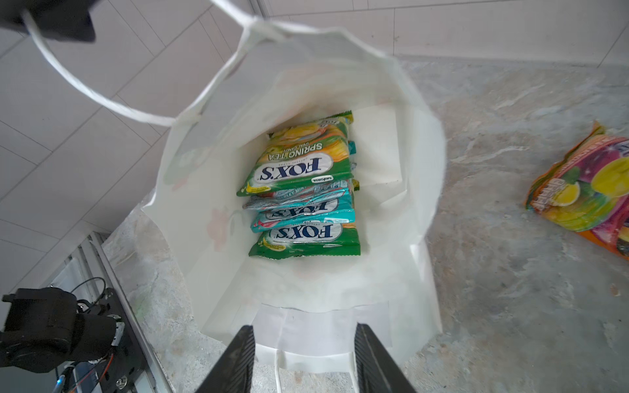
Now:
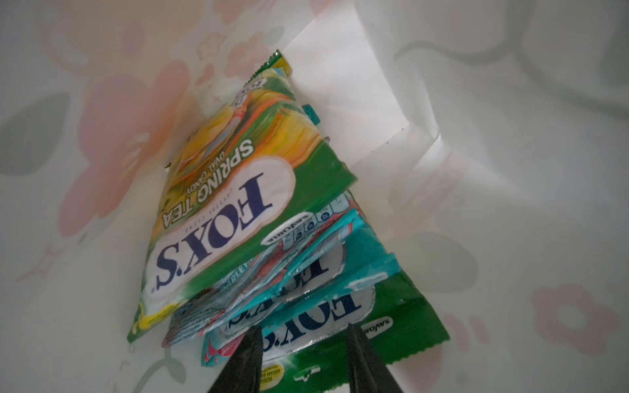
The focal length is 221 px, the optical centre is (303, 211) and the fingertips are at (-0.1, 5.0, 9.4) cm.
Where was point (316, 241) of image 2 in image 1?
[328, 193]
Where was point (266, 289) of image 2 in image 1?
[300, 202]
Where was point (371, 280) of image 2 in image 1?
[341, 220]
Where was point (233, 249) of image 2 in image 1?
[299, 177]
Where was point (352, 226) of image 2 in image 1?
[343, 193]
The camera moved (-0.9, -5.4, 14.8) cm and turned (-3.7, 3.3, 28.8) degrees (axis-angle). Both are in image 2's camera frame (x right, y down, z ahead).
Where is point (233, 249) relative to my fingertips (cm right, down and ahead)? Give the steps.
Match in image 1: (299, 177)
Lens distortion: small, but non-square pixels can throw off triangulation
Depth ~ 10.2 cm
Right of the camera ~ -3.2 cm
Down from the camera ~ 1.6 cm
Offset = (right, down, depth) - fingertips = (-3.2, 1.6, 10.2) - (-0.1, 5.0, 9.4) = (-3.1, -3.4, 0.8) cm
Would closing now pinch that exact spot? no
